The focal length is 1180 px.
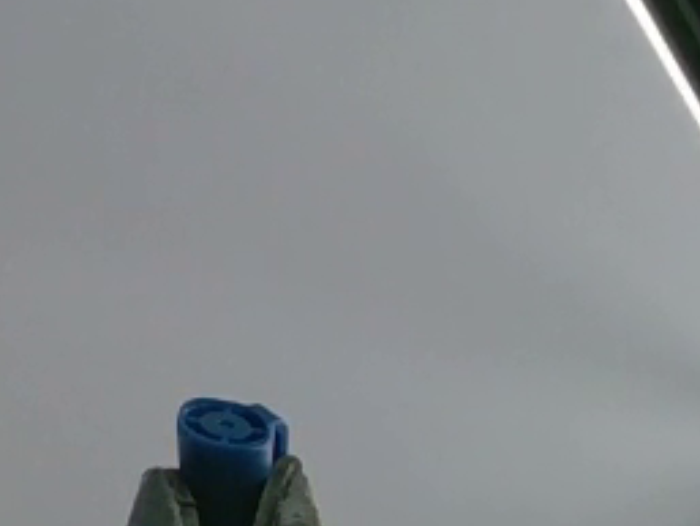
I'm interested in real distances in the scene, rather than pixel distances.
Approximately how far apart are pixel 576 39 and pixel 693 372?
27.1 cm

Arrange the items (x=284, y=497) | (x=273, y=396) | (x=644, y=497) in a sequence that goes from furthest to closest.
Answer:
1. (x=644, y=497)
2. (x=273, y=396)
3. (x=284, y=497)

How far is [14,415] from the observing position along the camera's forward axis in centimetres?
81.3

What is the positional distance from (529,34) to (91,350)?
39.7 cm

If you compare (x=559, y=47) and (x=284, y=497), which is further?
(x=559, y=47)

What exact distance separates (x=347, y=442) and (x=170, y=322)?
6.28 inches

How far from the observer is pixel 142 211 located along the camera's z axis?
2.729ft

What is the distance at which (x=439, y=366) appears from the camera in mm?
888

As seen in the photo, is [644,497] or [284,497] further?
[644,497]

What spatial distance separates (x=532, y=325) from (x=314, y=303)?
0.169 meters

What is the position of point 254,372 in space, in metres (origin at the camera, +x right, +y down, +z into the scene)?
(-0.071, 0.080, 0.855)

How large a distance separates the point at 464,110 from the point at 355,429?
9.77 inches

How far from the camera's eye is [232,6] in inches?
33.24

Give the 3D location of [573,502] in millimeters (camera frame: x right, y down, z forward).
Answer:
(170, 186, 918)

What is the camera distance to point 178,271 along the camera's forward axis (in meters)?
0.839

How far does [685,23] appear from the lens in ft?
10.502

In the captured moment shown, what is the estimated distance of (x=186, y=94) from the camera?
32.98 inches

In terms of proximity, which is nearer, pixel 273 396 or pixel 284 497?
pixel 284 497

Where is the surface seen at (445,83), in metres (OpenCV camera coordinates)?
(0.067, -0.130, 0.884)

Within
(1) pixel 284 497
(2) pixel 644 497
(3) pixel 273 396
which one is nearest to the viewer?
(1) pixel 284 497

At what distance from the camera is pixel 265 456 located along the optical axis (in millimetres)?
141

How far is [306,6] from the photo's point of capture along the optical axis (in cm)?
85.7

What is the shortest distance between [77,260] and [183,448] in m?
0.702
